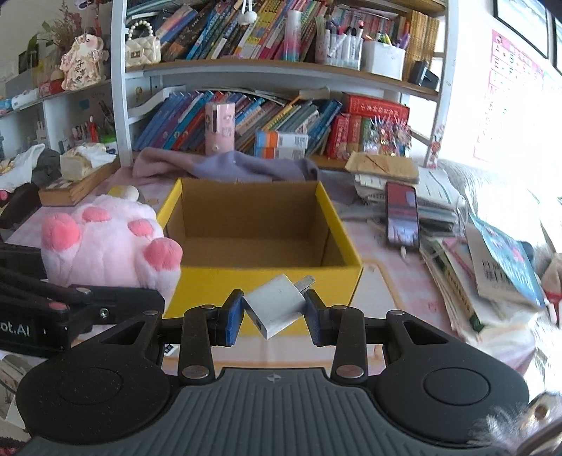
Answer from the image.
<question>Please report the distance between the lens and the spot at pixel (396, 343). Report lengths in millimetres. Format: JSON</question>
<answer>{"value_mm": 68}</answer>
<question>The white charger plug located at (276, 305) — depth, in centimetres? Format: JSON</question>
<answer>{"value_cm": 12.5}</answer>
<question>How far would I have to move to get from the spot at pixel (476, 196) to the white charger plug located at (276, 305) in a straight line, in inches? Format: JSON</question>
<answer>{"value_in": 41.1}</answer>
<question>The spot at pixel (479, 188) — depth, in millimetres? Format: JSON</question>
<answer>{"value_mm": 800}</answer>
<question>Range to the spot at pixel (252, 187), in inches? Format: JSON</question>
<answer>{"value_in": 16.7}</answer>
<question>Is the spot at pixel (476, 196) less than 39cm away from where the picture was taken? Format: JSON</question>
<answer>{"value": false}</answer>
